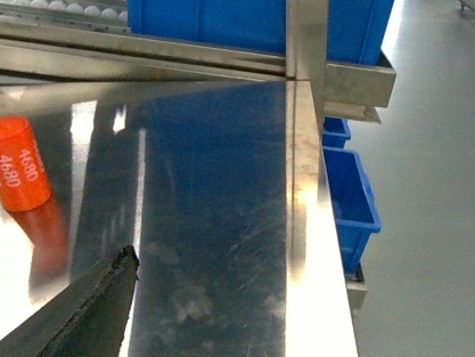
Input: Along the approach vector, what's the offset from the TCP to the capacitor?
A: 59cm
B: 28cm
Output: B
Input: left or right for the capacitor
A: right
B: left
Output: B
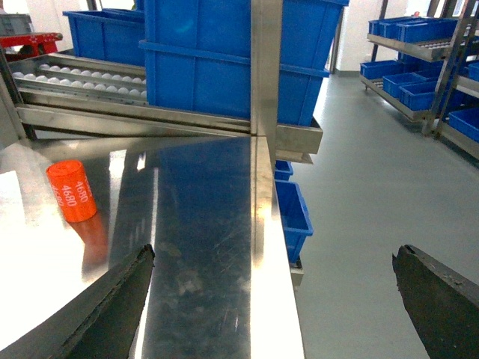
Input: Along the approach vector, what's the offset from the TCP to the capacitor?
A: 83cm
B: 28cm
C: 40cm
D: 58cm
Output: B
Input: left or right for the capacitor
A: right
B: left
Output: B
